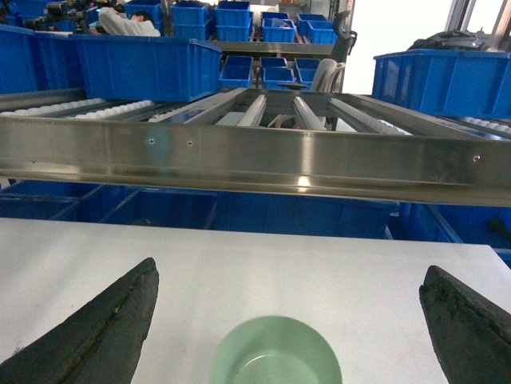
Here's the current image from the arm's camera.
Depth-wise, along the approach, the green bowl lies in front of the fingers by 14.5 centimetres.
